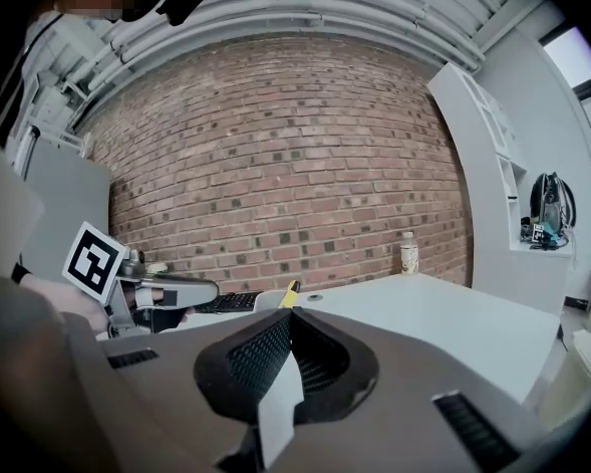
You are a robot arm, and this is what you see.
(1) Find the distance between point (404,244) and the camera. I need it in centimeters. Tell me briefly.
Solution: Point (404,244) is at a depth of 55.3 cm.
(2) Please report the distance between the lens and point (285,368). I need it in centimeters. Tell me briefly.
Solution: The z-distance from the camera to point (285,368) is 23.2 cm.
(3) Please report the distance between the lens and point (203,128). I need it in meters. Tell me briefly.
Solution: Looking through the camera, point (203,128) is about 0.571 m away.
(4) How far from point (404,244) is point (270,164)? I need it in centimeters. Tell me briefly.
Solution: The estimated distance from point (404,244) to point (270,164) is 65.6 cm.
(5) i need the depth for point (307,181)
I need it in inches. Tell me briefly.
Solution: From the viewpoint of this photo, point (307,181) is 23.7 in away.
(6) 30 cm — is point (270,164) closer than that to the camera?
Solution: no
